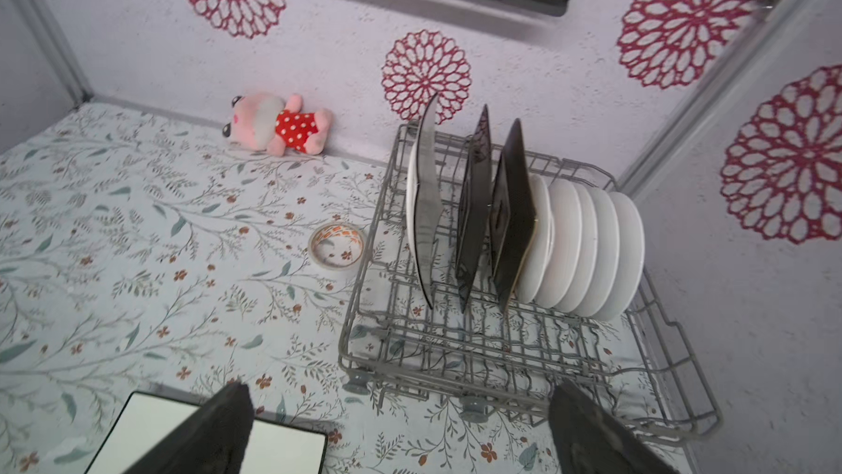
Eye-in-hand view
So in this frame, is the plates at (573, 249) off to the right or the left of the gripper?
A) left
B) right
Answer: B)
For the dish rack at (516, 343) to reach the location of the plates at (573, 249), what distances along the camera's left/right, up/down and forward/back are needed?
A) 4.4 centimetres left, 13.2 centimetres up and 6.9 centimetres back
B) 4.4 centimetres right, 13.2 centimetres down and 6.9 centimetres back
C) 4.4 centimetres right, 13.2 centimetres up and 6.9 centimetres back
D) 4.4 centimetres left, 13.2 centimetres down and 6.9 centimetres back
Answer: C)
